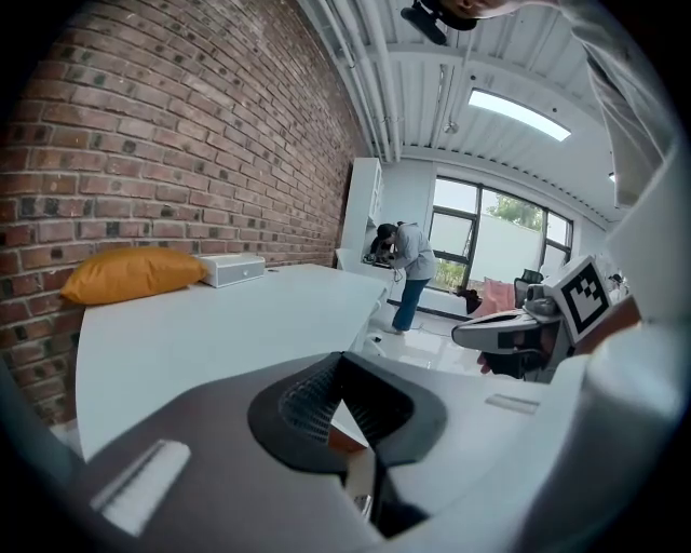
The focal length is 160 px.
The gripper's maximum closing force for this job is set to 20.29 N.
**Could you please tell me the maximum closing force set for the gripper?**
The maximum closing force is set to 20.29 N.

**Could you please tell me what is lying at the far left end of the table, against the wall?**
It is an orange cushion.

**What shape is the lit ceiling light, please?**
The ceiling light is a long rectangle.

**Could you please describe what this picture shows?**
A wide-angle view from a gripper shows a bright room with a brick wall, a white table holding an orange cushion and a small white box, and a person leaning over near a window.

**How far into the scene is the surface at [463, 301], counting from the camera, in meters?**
Looks like 2.46 meters.

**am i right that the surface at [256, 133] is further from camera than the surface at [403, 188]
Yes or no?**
no

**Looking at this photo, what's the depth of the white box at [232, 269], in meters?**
Maybe 0.48 meters.

